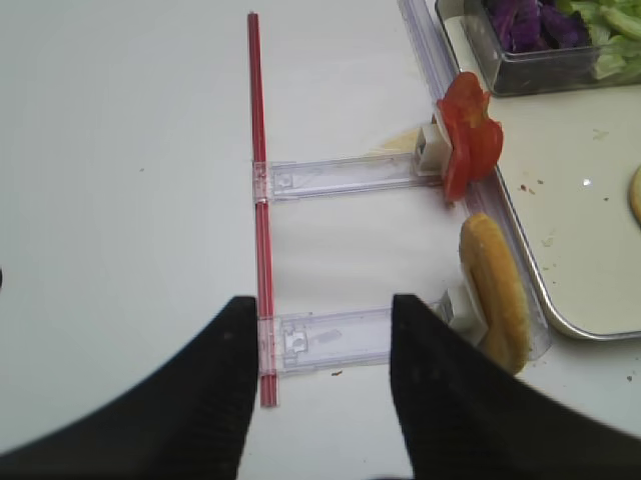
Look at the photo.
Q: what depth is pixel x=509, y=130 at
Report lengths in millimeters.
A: About 413 mm from the camera.
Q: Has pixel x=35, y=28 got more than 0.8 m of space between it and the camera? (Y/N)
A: N
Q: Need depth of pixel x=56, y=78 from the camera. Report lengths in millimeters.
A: The depth is 467 mm.
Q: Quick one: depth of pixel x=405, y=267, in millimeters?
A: About 354 mm from the camera.
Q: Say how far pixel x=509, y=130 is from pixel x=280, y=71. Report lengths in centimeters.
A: Around 21.4 cm.
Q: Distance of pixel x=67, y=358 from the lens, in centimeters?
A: Roughly 32.4 cm.
